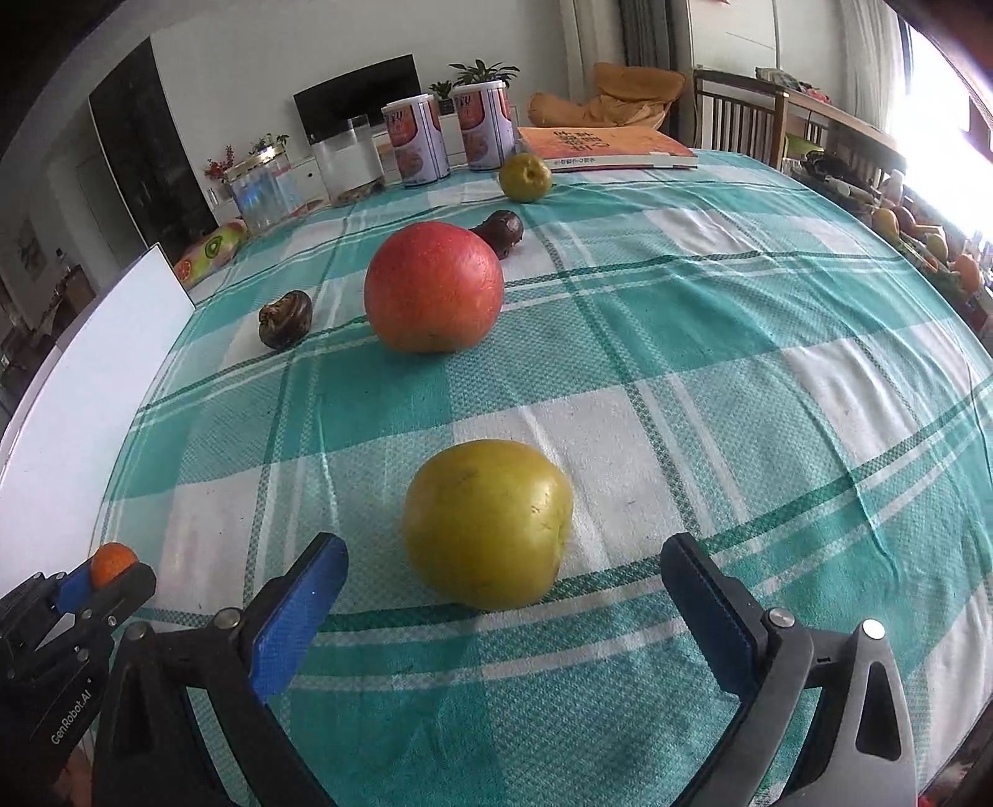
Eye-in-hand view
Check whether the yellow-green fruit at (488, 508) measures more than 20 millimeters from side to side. yes
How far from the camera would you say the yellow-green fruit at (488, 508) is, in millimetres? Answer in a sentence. The depth is 91 millimeters.
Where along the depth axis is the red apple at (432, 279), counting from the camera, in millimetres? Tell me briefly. Somewhere near 146 millimeters.
